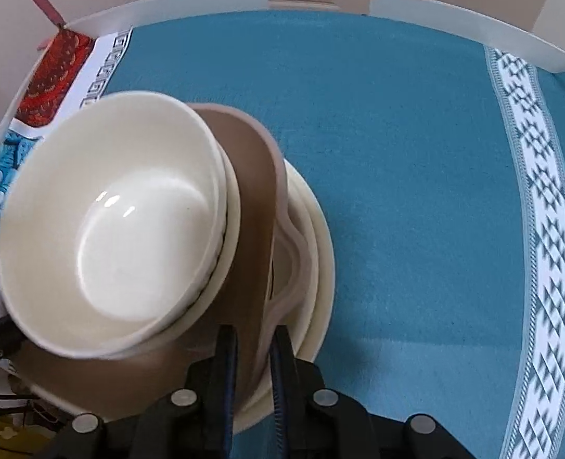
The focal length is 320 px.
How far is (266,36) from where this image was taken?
9.39 inches

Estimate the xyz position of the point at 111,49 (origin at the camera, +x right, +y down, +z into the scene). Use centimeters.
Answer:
(-17.4, -19.7, 26.4)

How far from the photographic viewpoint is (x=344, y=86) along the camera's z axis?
0.217 meters

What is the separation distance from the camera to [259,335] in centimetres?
11.4

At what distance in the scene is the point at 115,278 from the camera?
0.136 meters

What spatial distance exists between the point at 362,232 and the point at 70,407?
180mm

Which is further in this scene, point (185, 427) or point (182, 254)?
point (182, 254)

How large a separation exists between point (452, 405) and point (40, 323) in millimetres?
216

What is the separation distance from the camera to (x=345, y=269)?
0.180 metres

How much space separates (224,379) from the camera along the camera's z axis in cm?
8.4

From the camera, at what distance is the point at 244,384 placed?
0.104 m

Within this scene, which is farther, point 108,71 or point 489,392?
point 108,71

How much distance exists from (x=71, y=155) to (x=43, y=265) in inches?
2.21

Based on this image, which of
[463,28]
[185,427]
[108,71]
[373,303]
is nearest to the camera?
[185,427]

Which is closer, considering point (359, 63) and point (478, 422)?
point (478, 422)

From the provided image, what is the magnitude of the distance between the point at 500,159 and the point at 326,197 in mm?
140

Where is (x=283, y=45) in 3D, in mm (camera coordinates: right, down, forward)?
(4, -153, 234)

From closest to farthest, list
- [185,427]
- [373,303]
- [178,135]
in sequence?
[185,427], [178,135], [373,303]

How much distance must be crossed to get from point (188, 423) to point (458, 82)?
0.279 meters

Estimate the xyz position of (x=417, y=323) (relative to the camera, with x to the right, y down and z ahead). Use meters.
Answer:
(0.078, 0.052, 0.166)

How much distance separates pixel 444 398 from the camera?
0.150 m

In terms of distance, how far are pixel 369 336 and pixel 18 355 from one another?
0.621 feet

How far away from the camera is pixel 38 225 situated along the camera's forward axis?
0.126m
